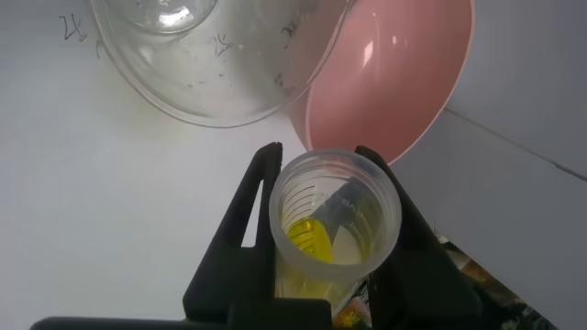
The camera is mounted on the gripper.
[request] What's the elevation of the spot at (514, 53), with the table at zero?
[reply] roughly 0.076 m
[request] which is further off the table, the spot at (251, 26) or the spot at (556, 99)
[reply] the spot at (556, 99)
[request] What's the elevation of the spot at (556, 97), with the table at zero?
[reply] roughly 0.118 m
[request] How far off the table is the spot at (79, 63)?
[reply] roughly 0.000 m
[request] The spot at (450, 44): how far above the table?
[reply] roughly 0.064 m
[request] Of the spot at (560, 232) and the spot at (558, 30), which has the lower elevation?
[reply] the spot at (558, 30)
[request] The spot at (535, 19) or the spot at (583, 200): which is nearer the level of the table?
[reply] the spot at (535, 19)
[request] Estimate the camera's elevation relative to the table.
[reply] roughly 0.195 m
